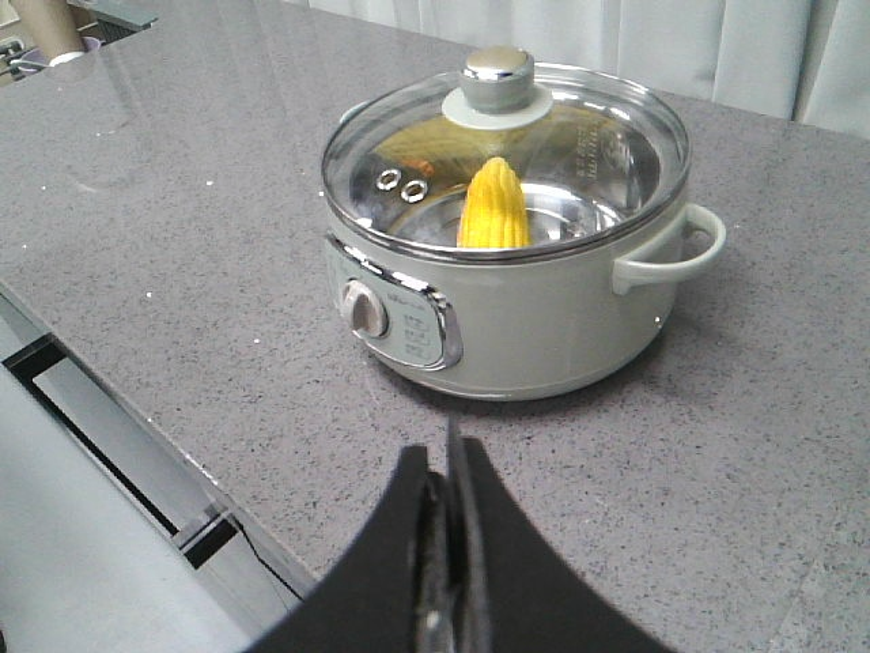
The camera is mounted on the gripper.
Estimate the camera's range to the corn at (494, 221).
45.7 centimetres
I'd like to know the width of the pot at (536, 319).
23.9 centimetres
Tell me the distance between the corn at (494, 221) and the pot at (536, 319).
10.1 centimetres
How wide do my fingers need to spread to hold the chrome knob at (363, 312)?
4.0 centimetres
